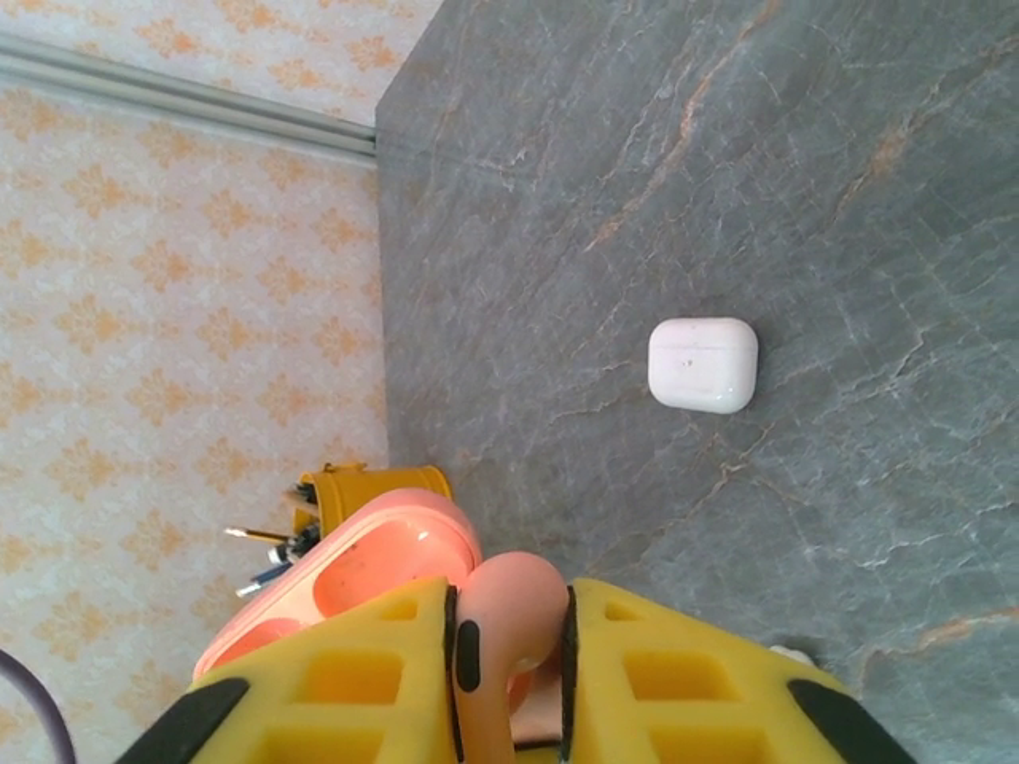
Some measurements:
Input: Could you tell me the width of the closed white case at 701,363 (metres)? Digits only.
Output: 0.055
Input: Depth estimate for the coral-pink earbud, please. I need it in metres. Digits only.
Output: 0.081
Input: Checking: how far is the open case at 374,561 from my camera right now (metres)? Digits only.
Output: 0.098
